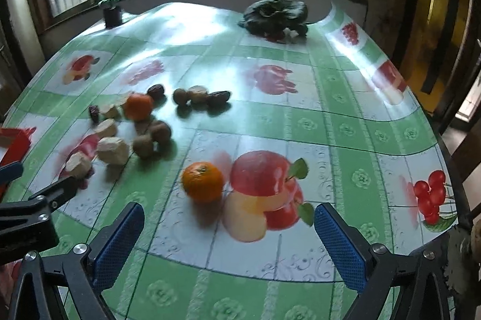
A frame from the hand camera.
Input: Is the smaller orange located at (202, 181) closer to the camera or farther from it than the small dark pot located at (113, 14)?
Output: closer
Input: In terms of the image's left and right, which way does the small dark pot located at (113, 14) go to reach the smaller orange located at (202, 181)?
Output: right
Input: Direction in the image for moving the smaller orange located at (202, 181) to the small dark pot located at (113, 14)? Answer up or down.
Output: up
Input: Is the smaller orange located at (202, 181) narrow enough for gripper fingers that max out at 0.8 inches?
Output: no
